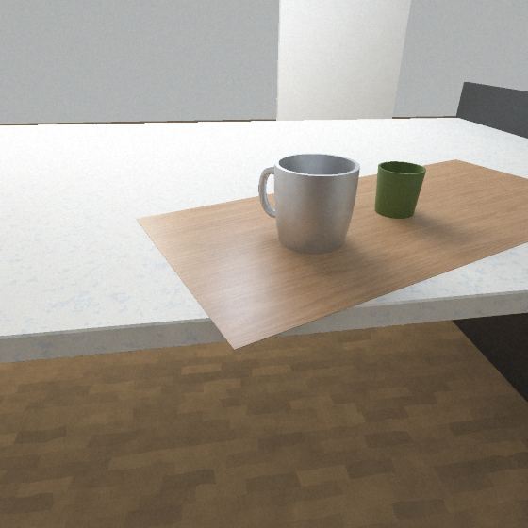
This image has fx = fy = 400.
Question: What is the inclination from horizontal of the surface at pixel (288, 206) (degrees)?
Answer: 87

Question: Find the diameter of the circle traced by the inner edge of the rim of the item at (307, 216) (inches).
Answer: 3.4

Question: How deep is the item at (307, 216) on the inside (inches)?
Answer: 3.4

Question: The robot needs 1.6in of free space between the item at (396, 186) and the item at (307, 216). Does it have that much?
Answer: Yes

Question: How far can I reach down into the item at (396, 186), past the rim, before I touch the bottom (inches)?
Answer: 2.4

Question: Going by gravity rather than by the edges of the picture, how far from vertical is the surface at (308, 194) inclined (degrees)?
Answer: 1

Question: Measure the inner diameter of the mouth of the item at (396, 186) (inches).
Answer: 2.3

